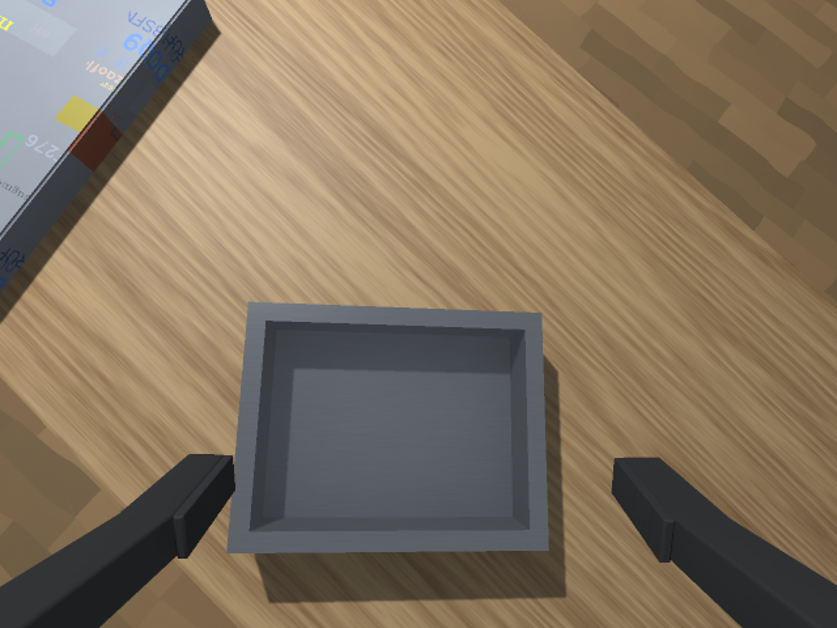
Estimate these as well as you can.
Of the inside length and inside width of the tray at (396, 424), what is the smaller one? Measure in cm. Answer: 7
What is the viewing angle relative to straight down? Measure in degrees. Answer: 12
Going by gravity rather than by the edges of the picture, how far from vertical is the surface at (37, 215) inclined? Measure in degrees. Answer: 0
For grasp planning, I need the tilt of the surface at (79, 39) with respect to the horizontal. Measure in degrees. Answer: 0
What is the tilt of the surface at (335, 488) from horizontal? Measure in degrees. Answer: 0
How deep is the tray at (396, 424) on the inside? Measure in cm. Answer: 2
